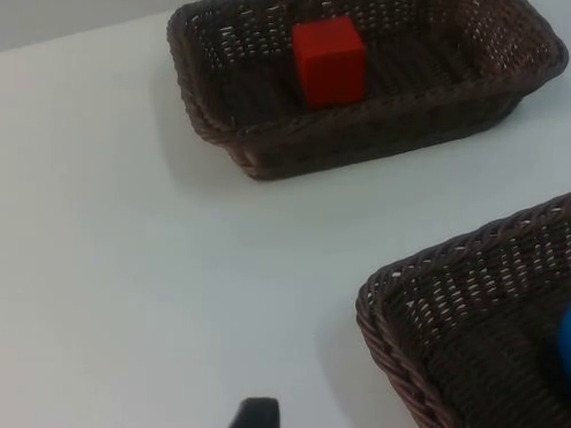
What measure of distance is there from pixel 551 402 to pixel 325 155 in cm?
24.4

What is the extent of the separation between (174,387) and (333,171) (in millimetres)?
220

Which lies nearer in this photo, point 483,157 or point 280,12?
point 483,157

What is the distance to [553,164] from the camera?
1.837ft

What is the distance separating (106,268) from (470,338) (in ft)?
0.856

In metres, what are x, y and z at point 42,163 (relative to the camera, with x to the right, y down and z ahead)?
(-0.203, -0.042, 0.602)

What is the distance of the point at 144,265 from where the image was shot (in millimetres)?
517

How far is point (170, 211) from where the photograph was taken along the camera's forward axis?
21.77 inches

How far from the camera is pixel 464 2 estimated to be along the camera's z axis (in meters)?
0.649

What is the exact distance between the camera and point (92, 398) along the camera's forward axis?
0.445m

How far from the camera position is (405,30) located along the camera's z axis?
26.22 inches

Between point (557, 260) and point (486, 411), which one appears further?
point (557, 260)

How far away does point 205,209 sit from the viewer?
21.74 inches

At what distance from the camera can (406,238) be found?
517 millimetres

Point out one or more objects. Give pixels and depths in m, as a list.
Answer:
- red cube (329, 61): 0.566 m

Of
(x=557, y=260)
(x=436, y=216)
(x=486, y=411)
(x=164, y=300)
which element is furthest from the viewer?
(x=436, y=216)

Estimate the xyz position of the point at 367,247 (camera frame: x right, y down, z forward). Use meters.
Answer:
(0.060, 0.024, 0.514)

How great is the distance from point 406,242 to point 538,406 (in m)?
0.151
